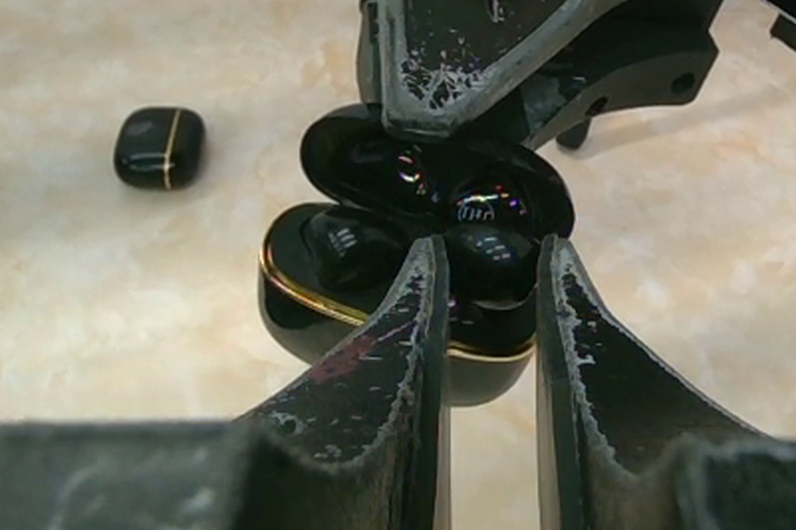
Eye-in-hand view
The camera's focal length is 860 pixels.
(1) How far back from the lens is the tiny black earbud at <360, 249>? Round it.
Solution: about 16 centimetres
